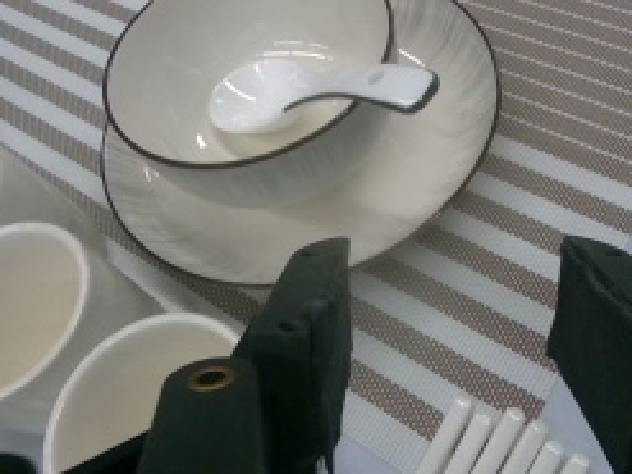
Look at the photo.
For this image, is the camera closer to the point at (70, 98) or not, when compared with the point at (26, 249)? no
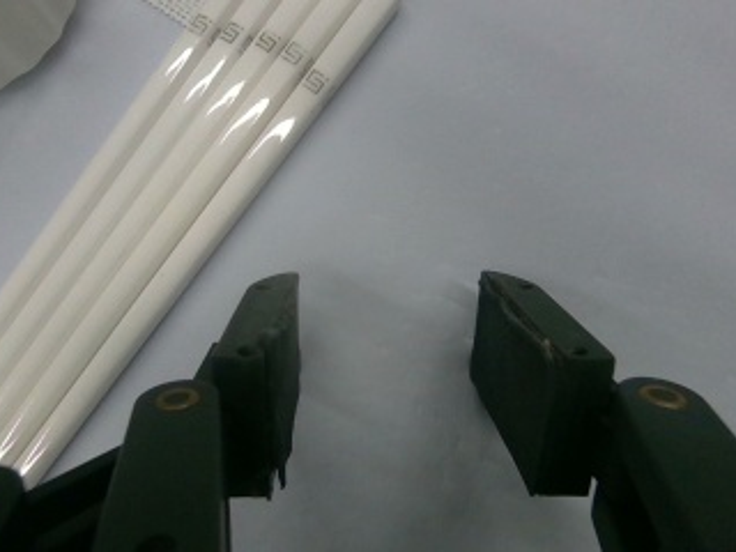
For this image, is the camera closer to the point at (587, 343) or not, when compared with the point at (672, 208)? yes
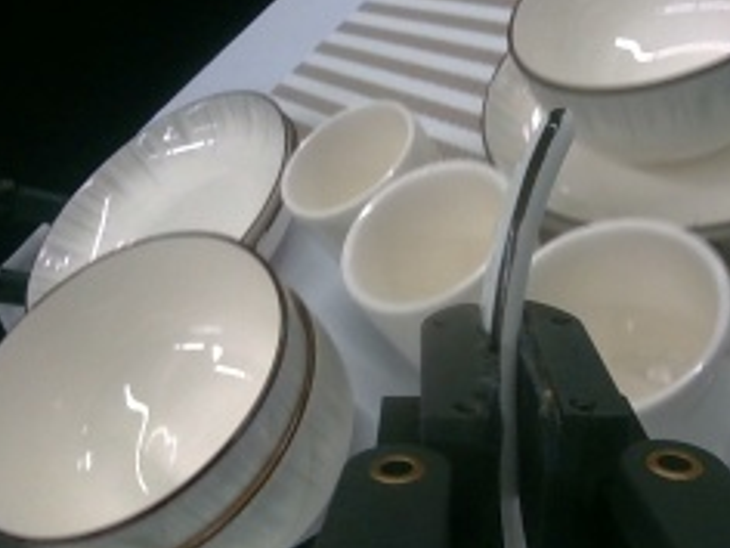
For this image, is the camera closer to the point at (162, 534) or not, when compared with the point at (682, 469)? no
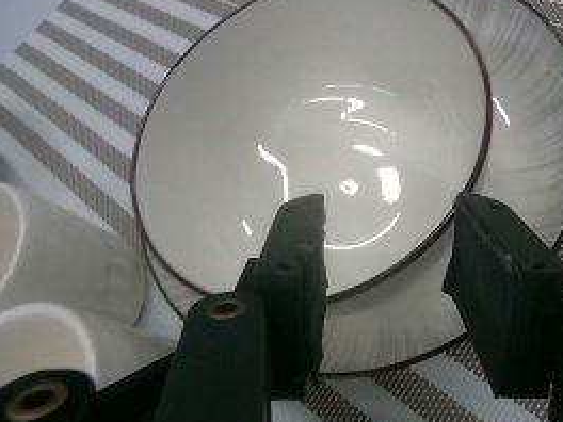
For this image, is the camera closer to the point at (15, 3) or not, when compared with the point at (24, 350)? no
